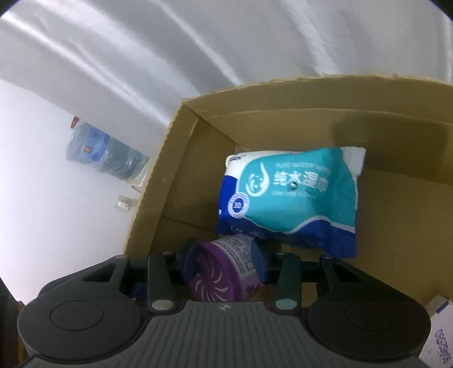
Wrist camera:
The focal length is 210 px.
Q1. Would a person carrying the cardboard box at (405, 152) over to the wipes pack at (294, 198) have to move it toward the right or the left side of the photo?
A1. left

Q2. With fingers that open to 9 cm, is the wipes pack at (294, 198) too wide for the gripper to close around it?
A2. no

